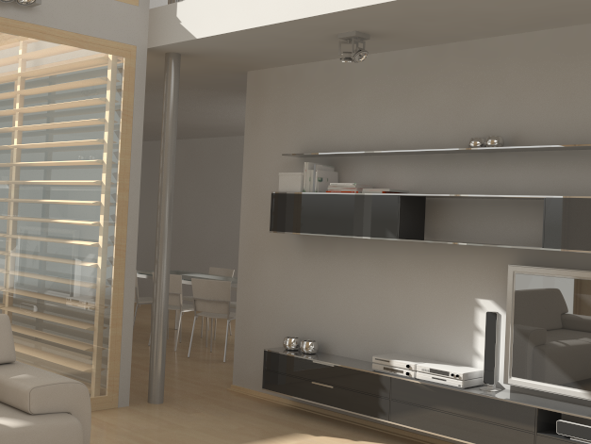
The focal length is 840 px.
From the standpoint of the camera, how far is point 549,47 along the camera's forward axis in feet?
17.2

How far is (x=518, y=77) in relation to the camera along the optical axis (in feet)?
17.6

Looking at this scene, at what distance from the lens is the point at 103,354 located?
6053 mm

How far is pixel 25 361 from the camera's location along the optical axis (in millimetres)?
5597

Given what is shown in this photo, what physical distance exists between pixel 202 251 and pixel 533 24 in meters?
8.73

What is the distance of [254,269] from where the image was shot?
694cm

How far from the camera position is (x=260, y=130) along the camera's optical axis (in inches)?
273

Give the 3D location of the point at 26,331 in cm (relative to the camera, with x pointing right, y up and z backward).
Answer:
(-183, -74, -559)

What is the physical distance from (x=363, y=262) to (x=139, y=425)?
6.45 feet

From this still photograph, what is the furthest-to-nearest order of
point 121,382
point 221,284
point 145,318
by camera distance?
point 145,318, point 221,284, point 121,382

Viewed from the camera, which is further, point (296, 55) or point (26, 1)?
point (296, 55)

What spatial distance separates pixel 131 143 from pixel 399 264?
2.15 m

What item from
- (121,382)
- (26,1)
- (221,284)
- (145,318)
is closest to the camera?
(26,1)

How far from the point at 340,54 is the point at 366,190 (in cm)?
96

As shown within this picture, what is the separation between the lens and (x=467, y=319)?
18.3 ft

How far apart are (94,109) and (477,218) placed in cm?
276

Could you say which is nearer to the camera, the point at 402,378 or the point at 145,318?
the point at 402,378

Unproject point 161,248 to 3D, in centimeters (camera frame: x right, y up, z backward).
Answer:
(-103, -20, -636)

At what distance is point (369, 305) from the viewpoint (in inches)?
241

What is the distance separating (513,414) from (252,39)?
2.96 metres

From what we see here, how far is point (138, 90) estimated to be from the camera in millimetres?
6187

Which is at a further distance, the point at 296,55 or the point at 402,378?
the point at 296,55

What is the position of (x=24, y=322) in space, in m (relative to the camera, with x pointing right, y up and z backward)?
(-1.84, -0.69, -5.57)
